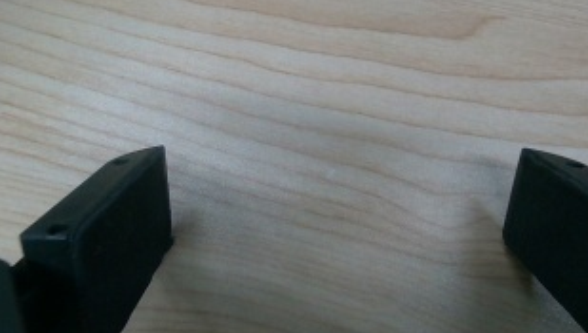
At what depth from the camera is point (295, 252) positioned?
0.100 metres

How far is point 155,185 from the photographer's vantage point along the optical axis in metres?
0.083

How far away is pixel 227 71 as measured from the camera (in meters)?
0.124

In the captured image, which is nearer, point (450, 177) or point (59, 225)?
point (59, 225)

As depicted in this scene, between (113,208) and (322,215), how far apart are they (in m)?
0.052

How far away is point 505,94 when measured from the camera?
11.9 centimetres

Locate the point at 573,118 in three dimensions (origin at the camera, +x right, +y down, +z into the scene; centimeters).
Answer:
(7.9, -1.3, 11.5)

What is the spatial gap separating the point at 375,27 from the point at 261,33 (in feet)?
0.120

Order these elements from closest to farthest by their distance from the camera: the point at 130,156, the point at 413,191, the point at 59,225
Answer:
the point at 59,225 < the point at 130,156 < the point at 413,191

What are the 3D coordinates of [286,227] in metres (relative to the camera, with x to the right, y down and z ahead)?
(-0.002, 0.015, 0.103)

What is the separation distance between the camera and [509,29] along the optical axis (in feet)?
0.424

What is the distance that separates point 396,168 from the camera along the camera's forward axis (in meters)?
0.109

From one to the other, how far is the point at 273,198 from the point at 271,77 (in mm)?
39

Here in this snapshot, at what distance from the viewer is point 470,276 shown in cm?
9.7

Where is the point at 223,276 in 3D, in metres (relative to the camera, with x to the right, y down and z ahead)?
(-0.017, 0.026, 0.098)

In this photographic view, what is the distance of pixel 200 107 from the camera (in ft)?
0.388

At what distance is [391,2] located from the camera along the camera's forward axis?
0.135 m

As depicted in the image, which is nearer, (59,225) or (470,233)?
(59,225)

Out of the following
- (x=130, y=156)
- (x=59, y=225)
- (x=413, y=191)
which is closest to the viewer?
(x=59, y=225)

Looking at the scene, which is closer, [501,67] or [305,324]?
[305,324]

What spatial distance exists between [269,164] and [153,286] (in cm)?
4.1

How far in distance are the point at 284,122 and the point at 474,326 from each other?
6.8 centimetres
